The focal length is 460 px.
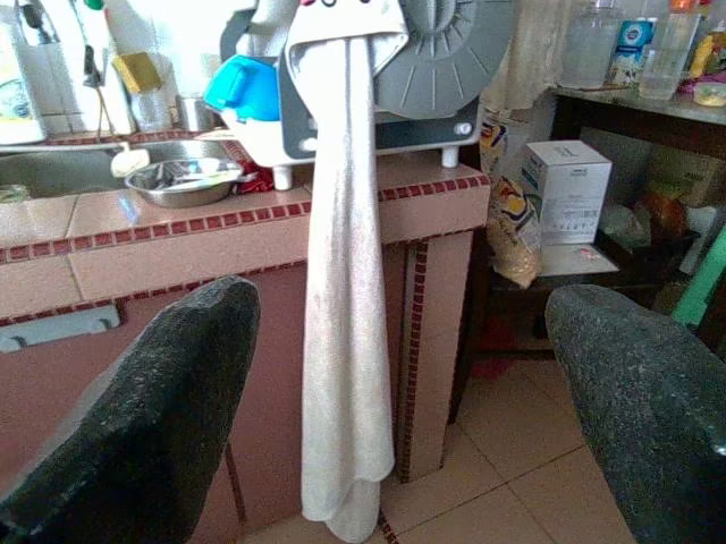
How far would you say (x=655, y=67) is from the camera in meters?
1.127

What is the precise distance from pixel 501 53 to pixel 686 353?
576 mm

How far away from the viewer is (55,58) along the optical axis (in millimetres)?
805

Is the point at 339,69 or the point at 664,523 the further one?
the point at 339,69

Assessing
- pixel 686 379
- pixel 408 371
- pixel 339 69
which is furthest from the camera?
pixel 408 371

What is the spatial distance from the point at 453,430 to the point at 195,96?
36.52 inches

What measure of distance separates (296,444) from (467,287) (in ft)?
1.424

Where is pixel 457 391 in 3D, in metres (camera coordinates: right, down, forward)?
(0.212, 0.282, 1.033)

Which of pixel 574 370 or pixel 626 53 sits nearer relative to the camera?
pixel 574 370

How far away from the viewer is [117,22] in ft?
2.702

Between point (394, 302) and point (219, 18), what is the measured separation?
639mm

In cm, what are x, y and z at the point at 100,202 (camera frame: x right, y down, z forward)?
(-32.9, -8.0, 57.2)

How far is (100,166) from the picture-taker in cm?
83.3

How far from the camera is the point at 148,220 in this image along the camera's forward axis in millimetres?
525

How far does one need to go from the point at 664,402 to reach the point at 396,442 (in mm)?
955

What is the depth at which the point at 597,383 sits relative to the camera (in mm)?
80

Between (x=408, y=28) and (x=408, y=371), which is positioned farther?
(x=408, y=371)

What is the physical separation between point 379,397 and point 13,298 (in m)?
0.476

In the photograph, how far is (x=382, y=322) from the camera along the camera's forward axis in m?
0.646

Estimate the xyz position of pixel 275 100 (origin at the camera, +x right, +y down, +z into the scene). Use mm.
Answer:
(-114, -214, 592)

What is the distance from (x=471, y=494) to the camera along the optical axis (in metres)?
0.964

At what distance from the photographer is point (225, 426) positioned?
8.3 cm

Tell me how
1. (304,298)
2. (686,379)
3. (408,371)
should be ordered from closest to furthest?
(686,379)
(304,298)
(408,371)
